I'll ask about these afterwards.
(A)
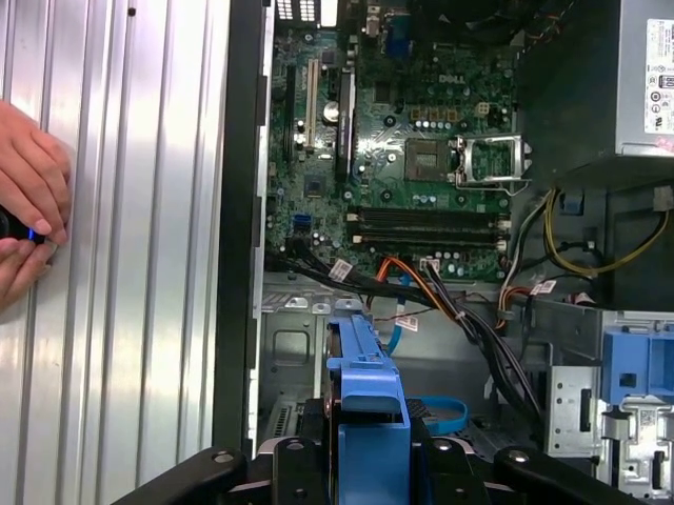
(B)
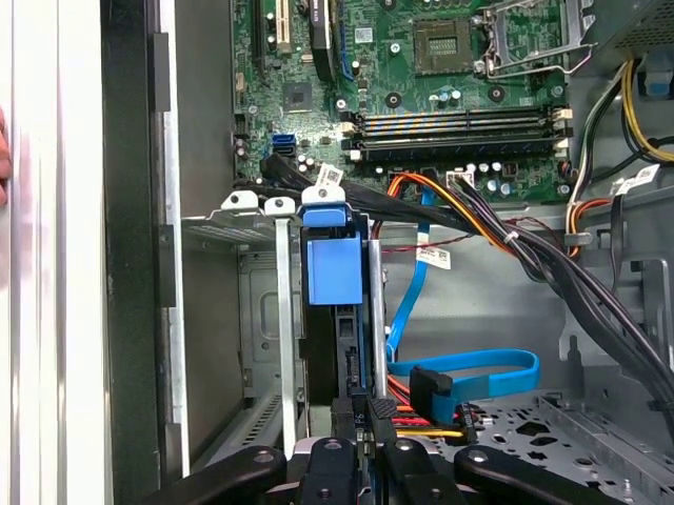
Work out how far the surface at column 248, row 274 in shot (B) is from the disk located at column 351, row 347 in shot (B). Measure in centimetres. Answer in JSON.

{"result_cm": 17.2}

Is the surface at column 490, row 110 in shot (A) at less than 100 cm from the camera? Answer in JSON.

{"result": true}

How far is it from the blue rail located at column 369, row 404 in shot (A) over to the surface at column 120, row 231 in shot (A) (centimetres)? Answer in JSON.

{"result_cm": 38.8}

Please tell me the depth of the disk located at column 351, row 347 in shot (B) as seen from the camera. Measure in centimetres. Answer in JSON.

{"result_cm": 17.2}

